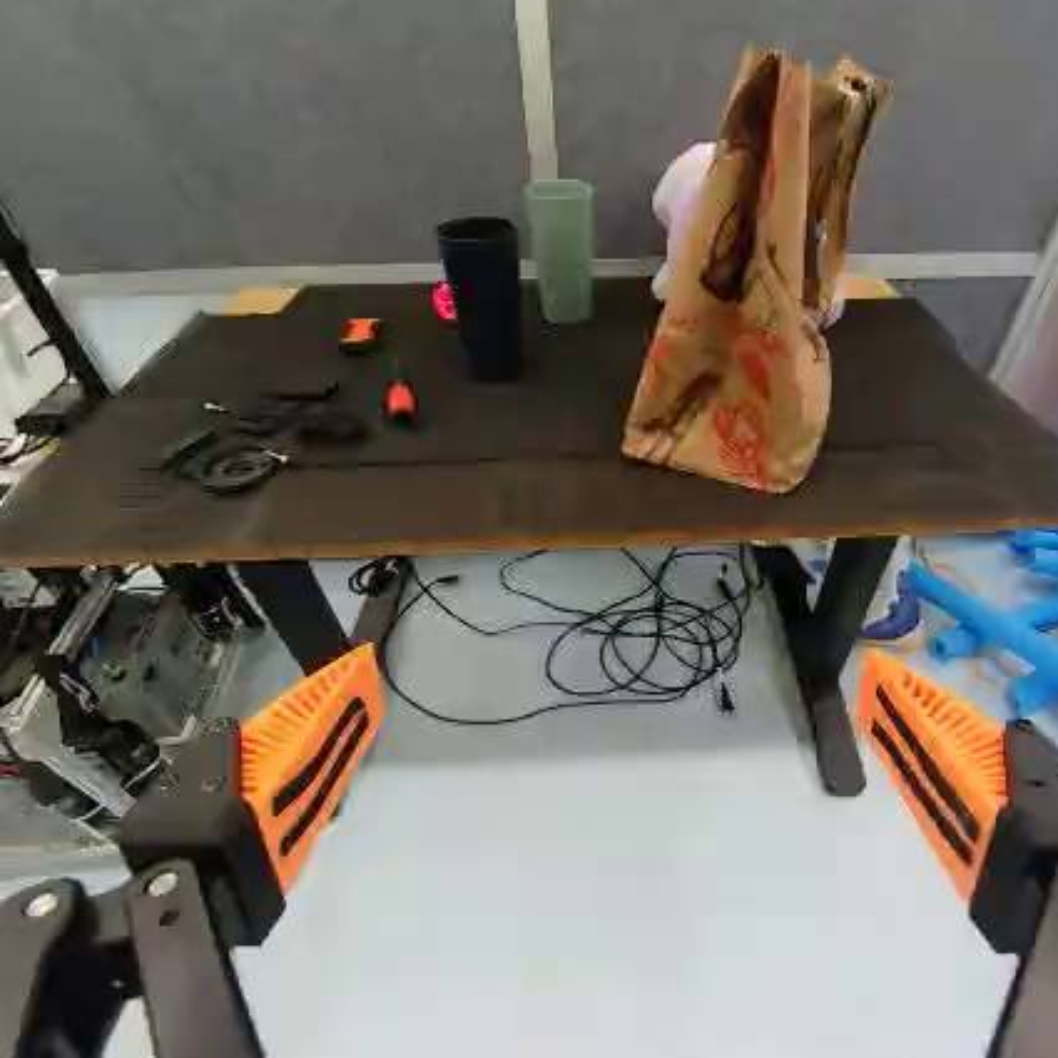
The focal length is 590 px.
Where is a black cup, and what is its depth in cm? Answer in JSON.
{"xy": [479, 294], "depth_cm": 66.1}
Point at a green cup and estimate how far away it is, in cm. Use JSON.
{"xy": [558, 250], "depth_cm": 77.7}
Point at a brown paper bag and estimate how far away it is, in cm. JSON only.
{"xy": [735, 382], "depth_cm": 55.3}
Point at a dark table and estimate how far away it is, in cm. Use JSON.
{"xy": [474, 481], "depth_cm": 60.4}
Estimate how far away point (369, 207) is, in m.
1.002
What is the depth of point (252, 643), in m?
1.230
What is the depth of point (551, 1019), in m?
0.799
